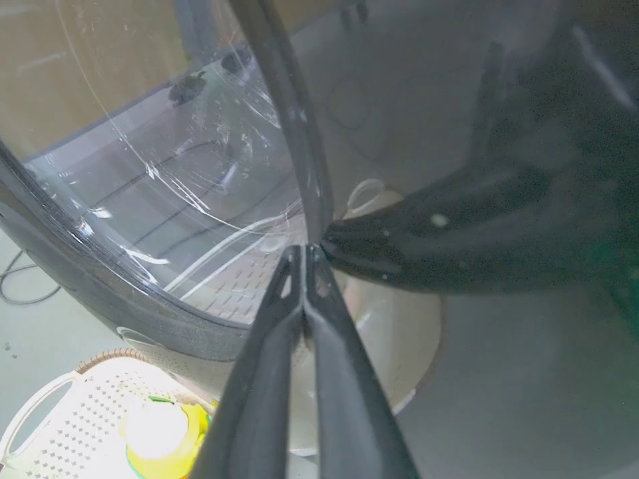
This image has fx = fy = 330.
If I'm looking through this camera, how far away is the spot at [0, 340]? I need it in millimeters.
Somewhere near 553 millimeters.
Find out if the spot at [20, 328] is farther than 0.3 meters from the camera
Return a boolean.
True
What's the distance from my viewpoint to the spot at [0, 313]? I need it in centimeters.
Estimated at 58.9 centimeters.
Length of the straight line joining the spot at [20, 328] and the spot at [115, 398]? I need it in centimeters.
Around 35.1 centimeters, point to point.
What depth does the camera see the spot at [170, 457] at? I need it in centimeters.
35.8 centimeters or so.
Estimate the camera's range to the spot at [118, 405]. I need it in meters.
Somewhere near 0.412 meters.
